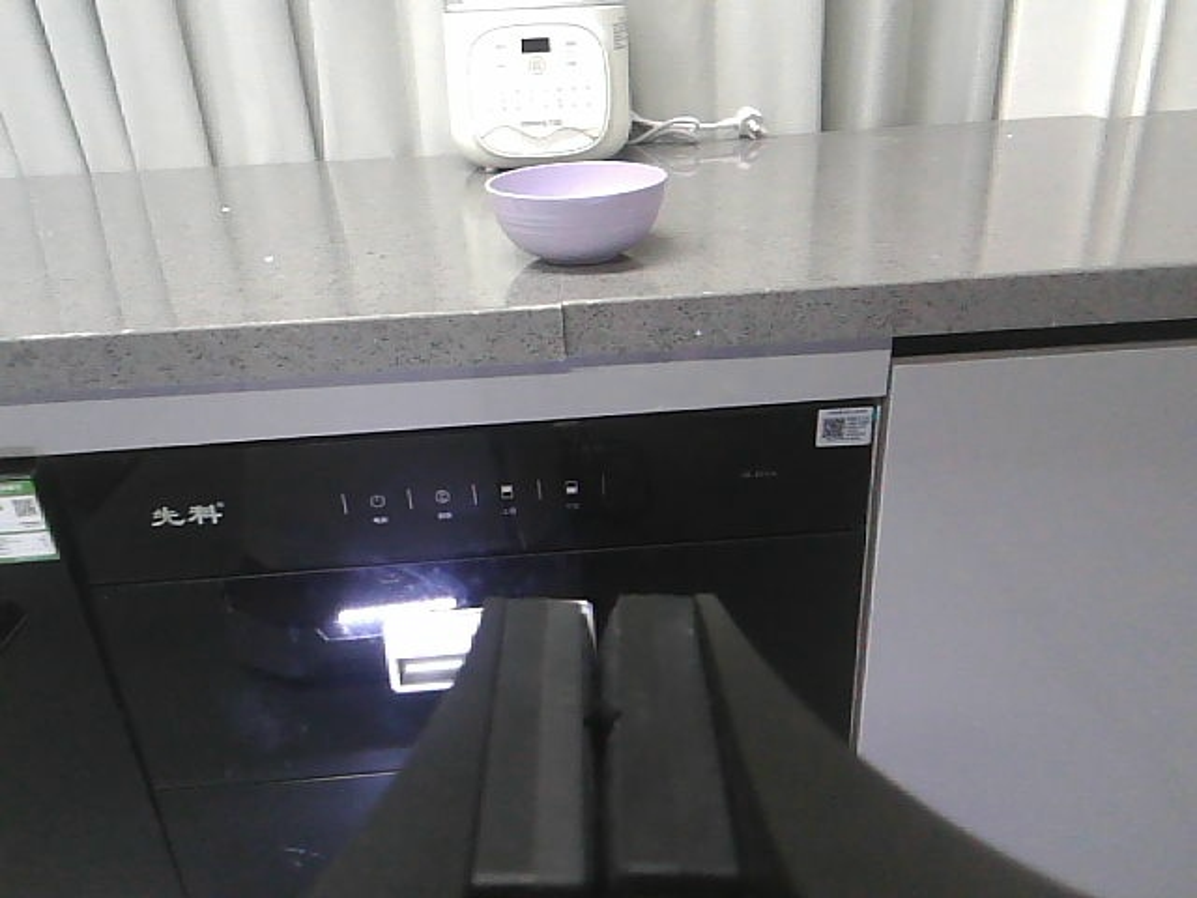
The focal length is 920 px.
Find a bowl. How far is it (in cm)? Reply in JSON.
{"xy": [575, 214], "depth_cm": 63.0}
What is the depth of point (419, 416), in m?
0.649
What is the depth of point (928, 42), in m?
1.183
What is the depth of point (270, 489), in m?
0.670
